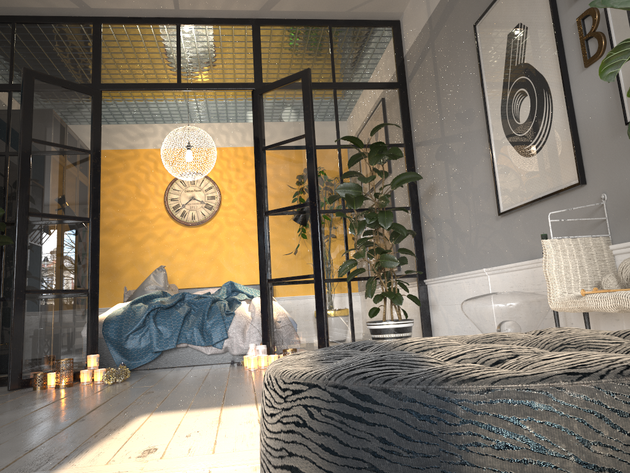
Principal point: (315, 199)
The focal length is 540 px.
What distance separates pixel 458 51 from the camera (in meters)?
3.79

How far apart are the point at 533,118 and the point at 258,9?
280 cm

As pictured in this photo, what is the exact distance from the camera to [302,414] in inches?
25.4

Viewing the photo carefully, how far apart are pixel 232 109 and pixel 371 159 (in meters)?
3.36

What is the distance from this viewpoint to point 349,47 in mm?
4962

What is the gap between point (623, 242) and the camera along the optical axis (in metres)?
2.24

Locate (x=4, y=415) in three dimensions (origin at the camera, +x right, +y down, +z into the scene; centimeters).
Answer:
(-151, 105, 265)

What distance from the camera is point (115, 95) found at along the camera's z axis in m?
6.28

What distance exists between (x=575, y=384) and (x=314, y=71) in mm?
4551

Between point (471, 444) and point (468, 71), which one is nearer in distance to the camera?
point (471, 444)

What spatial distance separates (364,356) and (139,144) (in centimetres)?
701

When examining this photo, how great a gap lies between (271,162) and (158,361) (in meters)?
1.96

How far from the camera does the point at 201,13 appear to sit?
4756 millimetres

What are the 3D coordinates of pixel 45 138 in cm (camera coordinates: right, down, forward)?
(-203, -45, 411)

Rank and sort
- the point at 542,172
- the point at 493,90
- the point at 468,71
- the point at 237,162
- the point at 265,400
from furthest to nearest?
the point at 237,162
the point at 468,71
the point at 493,90
the point at 542,172
the point at 265,400

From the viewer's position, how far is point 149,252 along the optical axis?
6.94 meters

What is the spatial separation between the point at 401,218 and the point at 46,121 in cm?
294

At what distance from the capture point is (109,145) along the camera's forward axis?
715cm

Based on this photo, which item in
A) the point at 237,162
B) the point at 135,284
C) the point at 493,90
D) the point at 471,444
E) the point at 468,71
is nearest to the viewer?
the point at 471,444

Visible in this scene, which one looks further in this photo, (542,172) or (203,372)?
(203,372)

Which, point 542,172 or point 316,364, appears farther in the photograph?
point 542,172

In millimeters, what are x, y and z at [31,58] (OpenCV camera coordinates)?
(-2374, -1173, 4552)

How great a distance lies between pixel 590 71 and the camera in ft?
7.89
